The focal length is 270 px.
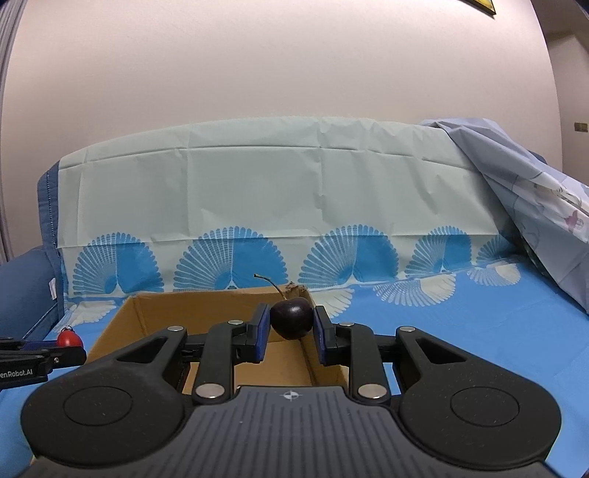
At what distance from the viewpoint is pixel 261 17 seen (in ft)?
2.150

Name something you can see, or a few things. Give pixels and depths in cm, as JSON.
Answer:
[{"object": "dark glossy cherry", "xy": [292, 318], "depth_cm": 12.8}]

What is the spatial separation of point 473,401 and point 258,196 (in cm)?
62.3

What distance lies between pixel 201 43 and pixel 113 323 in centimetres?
81.4

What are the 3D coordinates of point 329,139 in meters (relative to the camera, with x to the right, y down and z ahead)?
(0.095, -0.273, 0.654)

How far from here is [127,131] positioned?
0.671m

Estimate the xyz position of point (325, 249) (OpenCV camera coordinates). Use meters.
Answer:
(0.084, 0.006, 0.671)

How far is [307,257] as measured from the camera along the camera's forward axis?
667 mm

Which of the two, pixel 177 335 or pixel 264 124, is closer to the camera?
pixel 177 335

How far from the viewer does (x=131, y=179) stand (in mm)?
577

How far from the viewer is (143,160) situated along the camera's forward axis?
0.580 m

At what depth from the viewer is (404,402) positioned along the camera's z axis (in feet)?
0.166

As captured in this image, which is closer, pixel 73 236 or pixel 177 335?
pixel 177 335

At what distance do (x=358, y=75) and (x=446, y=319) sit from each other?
0.757 metres

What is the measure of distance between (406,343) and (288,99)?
806 millimetres

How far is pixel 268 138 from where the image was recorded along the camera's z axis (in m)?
0.630

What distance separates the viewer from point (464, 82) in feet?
2.638

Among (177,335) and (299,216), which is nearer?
(177,335)
